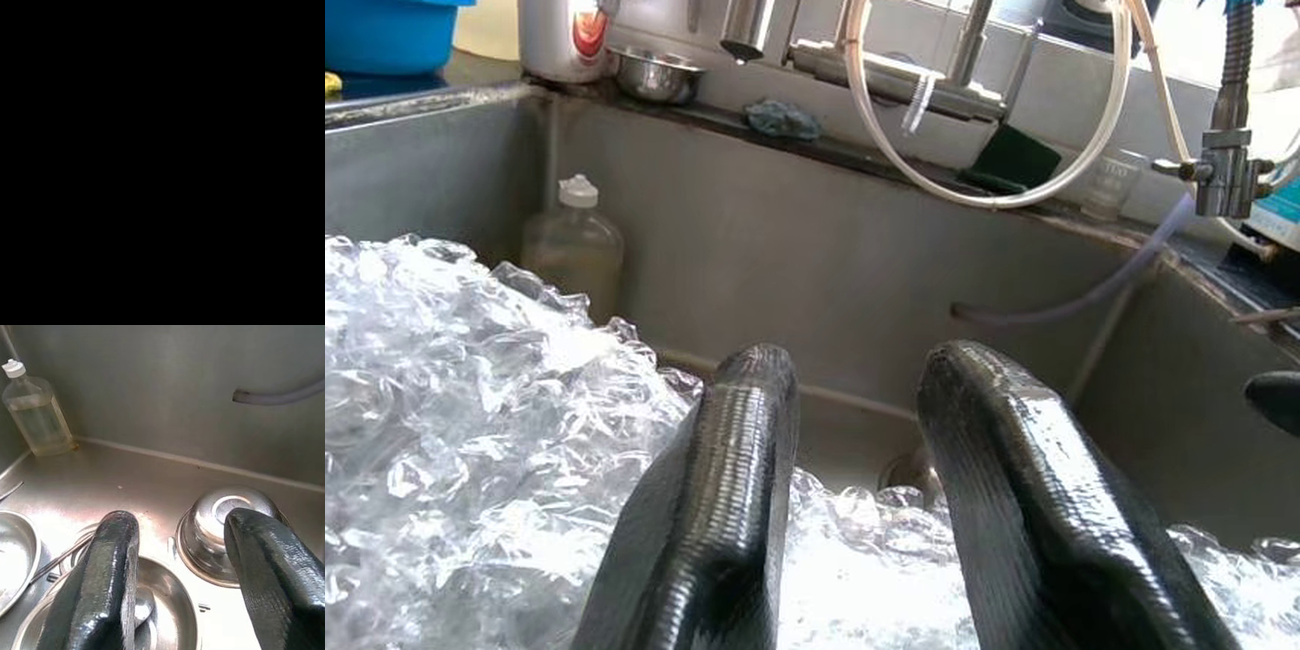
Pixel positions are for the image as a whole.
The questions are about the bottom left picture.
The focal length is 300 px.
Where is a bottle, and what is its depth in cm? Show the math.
Position in the image: (36, 412)
Edges: (9, 359), (57, 453)
Size in pixels = √((57 - 9)² + (453 - 359)²) = 106 px
Physical size ≈ 17.1 cm
Distance = focal length · physical size / size in pixels = 300 · 17.1 / 106 = 48.4 cm
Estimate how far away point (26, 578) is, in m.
0.357
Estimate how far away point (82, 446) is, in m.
0.569
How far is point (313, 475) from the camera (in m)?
0.386
